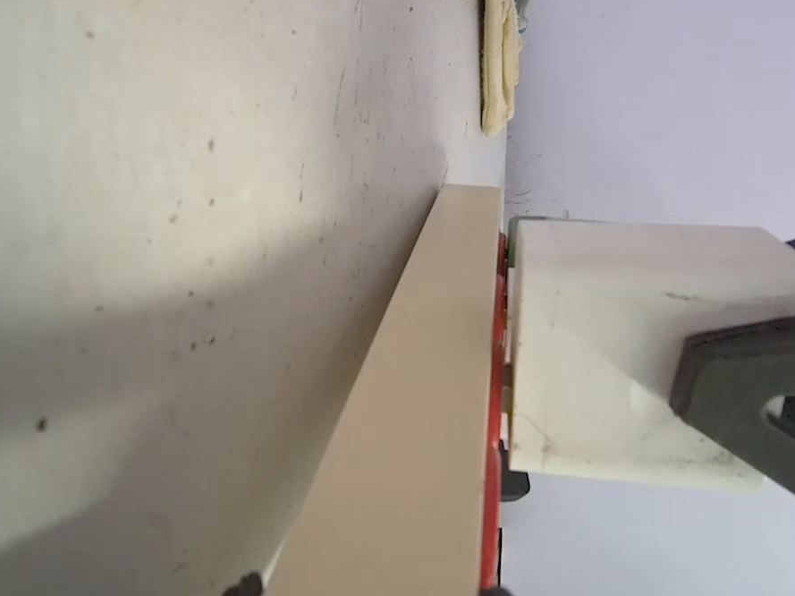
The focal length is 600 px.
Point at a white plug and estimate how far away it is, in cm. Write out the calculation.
Pixel: (626, 350)
Edges: (650, 481), (661, 226)
Apparent size = sqrt((661 - 650)^2 + (481 - 226)^2) = 255 px
Real size ≈ 6.2 cm
Depth = focal length * real size / apparent size = 600 * 6.2 / 255 = 14.6 cm
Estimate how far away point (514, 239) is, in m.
0.17
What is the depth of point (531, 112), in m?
0.69
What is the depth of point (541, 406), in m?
0.16
